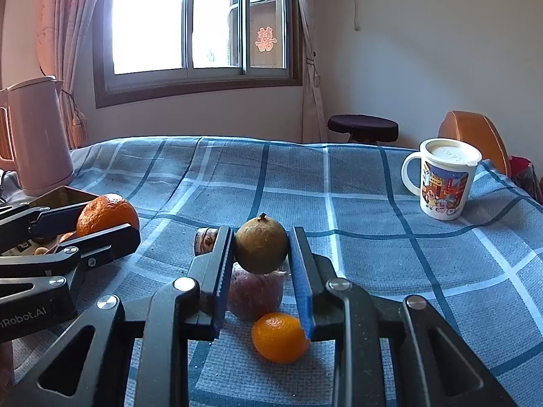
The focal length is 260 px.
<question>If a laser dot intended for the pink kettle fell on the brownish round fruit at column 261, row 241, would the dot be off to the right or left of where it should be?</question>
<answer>Right</answer>
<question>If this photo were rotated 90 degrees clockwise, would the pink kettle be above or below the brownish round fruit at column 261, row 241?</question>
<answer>Above</answer>
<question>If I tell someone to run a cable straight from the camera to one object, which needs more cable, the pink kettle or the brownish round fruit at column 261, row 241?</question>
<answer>The pink kettle</answer>
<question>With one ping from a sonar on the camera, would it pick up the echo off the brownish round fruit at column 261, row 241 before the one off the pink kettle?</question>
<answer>Yes</answer>
